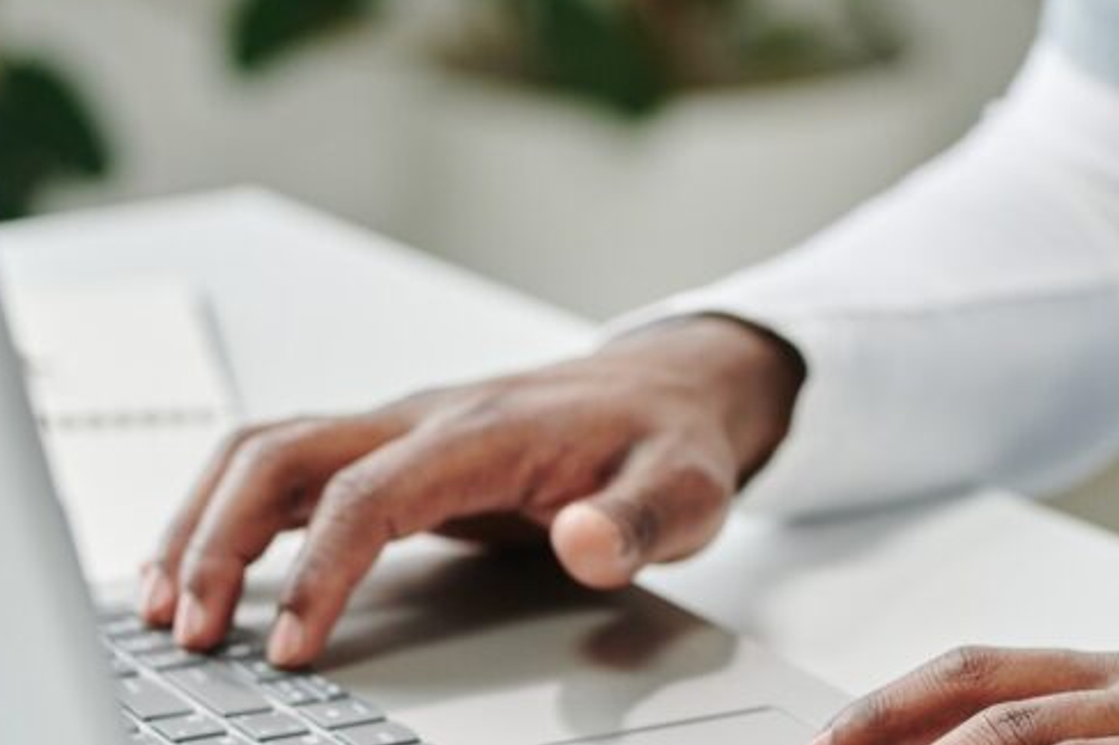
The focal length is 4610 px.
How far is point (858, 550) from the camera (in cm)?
139.5
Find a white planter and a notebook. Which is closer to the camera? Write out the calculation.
White planter: pixel (658, 178), depth ≈ 288.5 cm
Notebook: pixel (90, 419), depth ≈ 149.1 cm
Compare the depths: 149.1 < 288.5
Closer to the camera: notebook
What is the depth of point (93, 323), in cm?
158.8
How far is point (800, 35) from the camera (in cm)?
301.2
